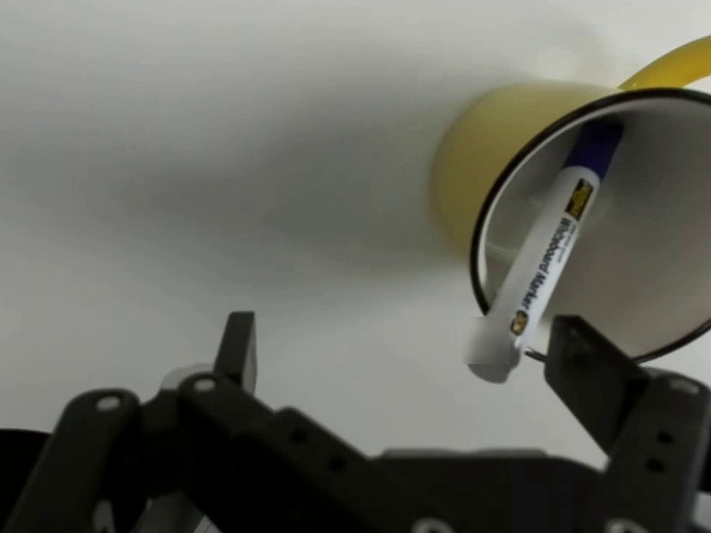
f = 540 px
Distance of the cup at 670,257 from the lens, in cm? 18.7
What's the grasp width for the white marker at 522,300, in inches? 0.6
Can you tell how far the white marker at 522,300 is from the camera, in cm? 17.1
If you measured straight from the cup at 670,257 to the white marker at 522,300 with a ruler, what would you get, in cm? 6.1
